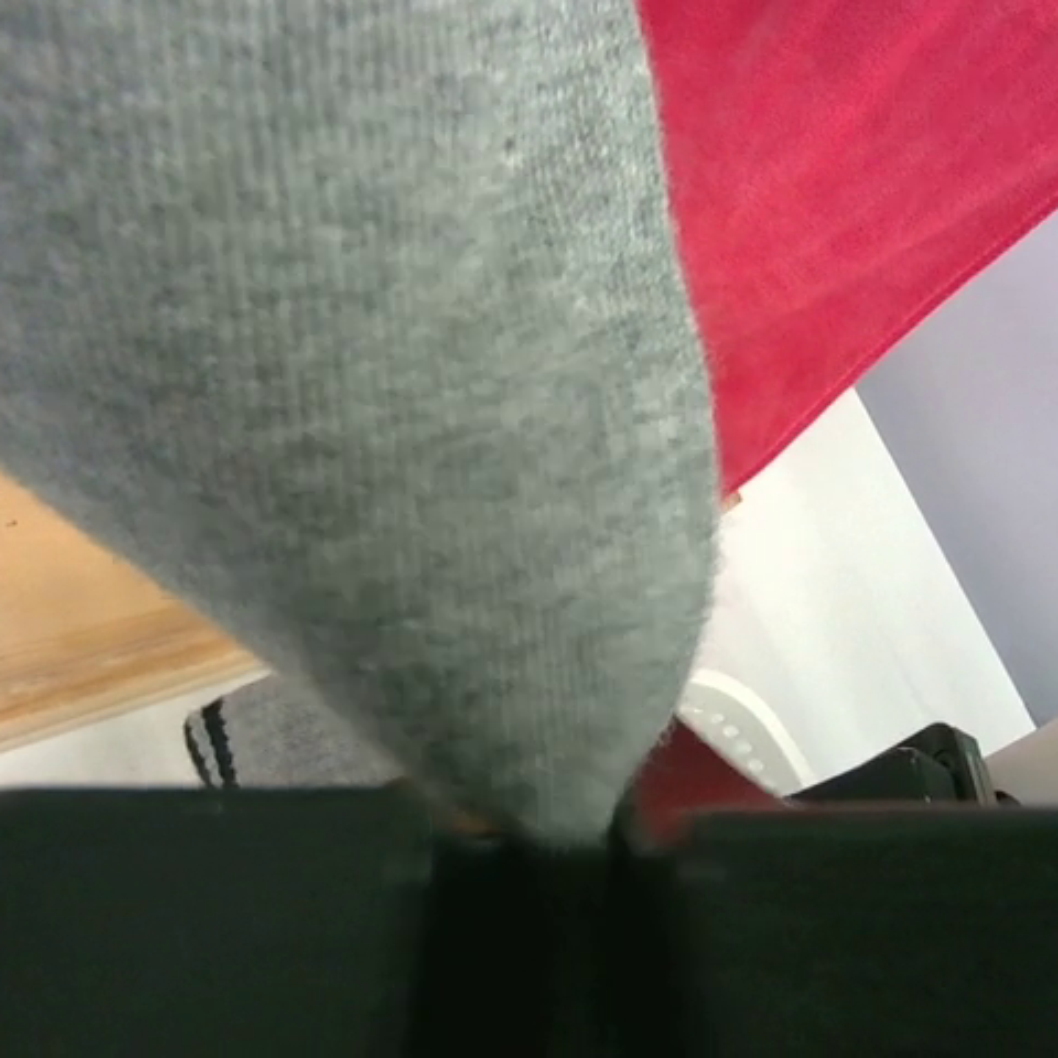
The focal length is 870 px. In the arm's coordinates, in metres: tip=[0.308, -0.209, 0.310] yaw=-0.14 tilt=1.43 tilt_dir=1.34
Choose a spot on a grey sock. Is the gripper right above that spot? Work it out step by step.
Grey sock: pixel (298, 287)
Where the gripper would land: (216, 872)
Offset right in the picture: about -0.065 m, ignoring height (the point only appears right of the landing spot because of the viewpoint)
Offset up in the picture: about -0.007 m, ignoring height (the point only appears above the landing spot because of the viewpoint)
Picture right, in the arm's axes = (cos(yaw), sin(yaw)) = (cos(-0.14), sin(-0.14)) = (0.990, -0.140)
Picture up, in the arm's axes = (-sin(yaw), cos(yaw)) = (0.140, 0.990)
Move = offset right * picture right + offset up * picture up = -0.065 * (0.990, -0.140) + (-0.007) * (0.140, 0.990) = (-0.065, 0.002) m
Target = tip + move = (0.308, -0.209) + (-0.065, 0.002) = (0.243, -0.207) m
Length of the move = sqrt((-0.065)^2 + 0.002^2) = 0.065 m
Lined up (within 0.02 m)? 0.065 >= 0.02, so no
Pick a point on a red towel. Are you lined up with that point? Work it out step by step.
Red towel: pixel (862, 148)
Where the gripper would land: (216, 872)
Offset right in the picture: about 0.160 m
Offset up in the picture: about 0.274 m
Picture right, in the arm's axes = (cos(yaw), sin(yaw)) = (cos(-0.14), sin(-0.14)) = (0.990, -0.140)
Picture up, in the arm's axes = (-sin(yaw), cos(yaw)) = (0.140, 0.990)
Move = offset right * picture right + offset up * picture up = 0.160 * (0.990, -0.140) + 0.274 * (0.140, 0.990) = (0.197, 0.249) m
Target = tip + move = (0.308, -0.209) + (0.197, 0.249) = (0.505, 0.040) m
Length of the move = sqrt(0.197^2 + 0.249^2) = 0.318 m
Lined up (within 0.02 m)? 0.318 >= 0.02, so no
